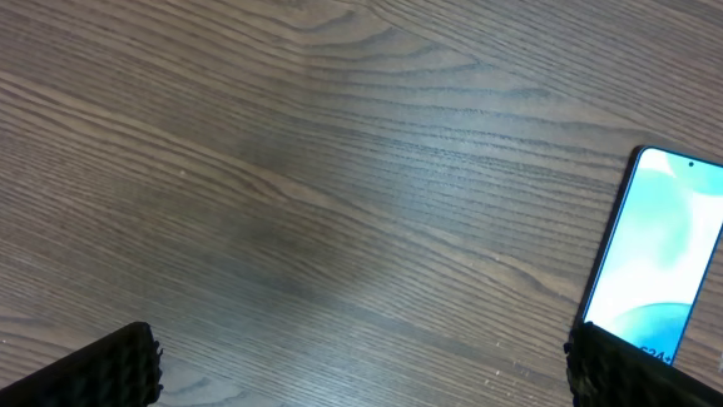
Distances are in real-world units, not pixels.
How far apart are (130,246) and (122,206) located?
0.096 ft

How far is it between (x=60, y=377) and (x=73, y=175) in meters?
0.268

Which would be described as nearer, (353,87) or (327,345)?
(353,87)

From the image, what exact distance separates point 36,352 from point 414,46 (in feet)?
1.159

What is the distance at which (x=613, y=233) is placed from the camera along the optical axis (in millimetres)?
291

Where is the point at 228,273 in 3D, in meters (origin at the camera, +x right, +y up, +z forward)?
(-0.096, -0.051, 0.293)

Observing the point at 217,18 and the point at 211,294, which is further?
the point at 211,294

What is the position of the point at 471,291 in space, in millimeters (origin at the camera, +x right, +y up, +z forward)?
(81, -64, 300)

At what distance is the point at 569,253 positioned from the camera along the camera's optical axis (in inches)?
11.79

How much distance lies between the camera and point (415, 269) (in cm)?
29.7

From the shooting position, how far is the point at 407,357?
0.998 feet

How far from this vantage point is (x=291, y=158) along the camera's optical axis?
0.934ft

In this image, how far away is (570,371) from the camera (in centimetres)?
8.9

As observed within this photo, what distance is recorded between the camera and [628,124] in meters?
0.291

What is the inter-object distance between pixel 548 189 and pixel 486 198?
0.045m

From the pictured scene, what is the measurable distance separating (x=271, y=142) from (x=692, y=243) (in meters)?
0.307

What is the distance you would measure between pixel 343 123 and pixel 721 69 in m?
0.268

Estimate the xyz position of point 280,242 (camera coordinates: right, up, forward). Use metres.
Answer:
(-0.059, -0.028, 0.291)

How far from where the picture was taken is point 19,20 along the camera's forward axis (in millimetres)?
268

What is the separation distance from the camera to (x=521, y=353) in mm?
307
